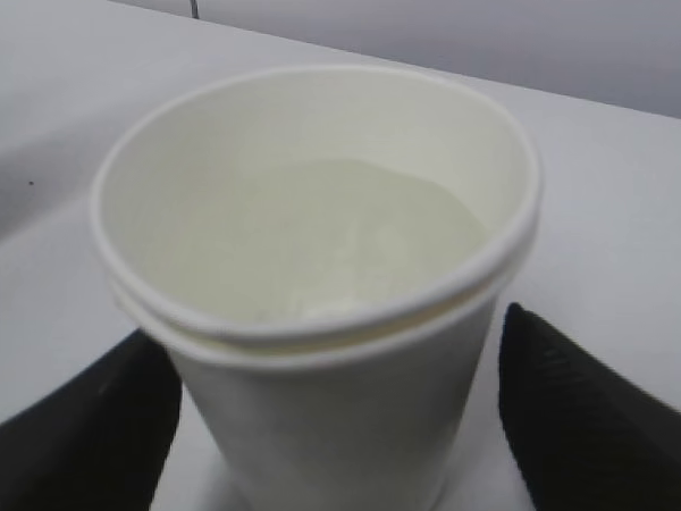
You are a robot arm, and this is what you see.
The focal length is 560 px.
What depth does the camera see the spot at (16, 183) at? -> The camera is 24.4 centimetres from the spot at (16, 183).
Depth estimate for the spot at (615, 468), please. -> Around 7.7 centimetres.
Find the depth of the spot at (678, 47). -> The camera is 27.7 centimetres from the spot at (678, 47).
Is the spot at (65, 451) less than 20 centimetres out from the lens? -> Yes
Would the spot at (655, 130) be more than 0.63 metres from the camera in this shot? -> No
